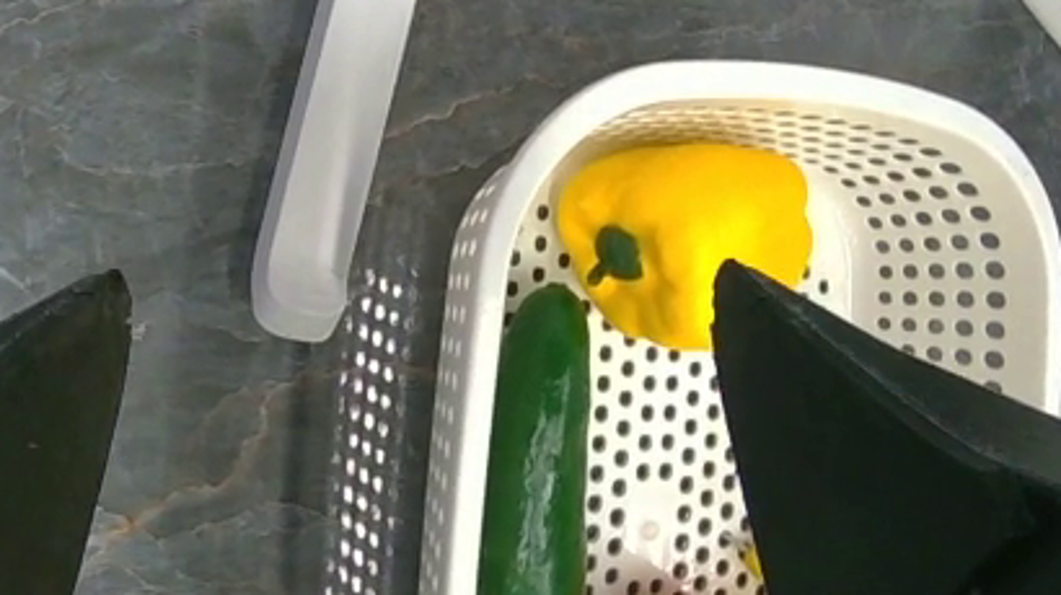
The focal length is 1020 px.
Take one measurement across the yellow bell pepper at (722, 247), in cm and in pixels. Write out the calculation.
True span ≈ 9.1 cm
Edges: (565, 247), (811, 247)
Span in pixels = 811 - 565 = 246 px
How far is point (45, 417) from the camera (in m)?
0.116
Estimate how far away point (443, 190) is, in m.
0.381
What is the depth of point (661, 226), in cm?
33.7
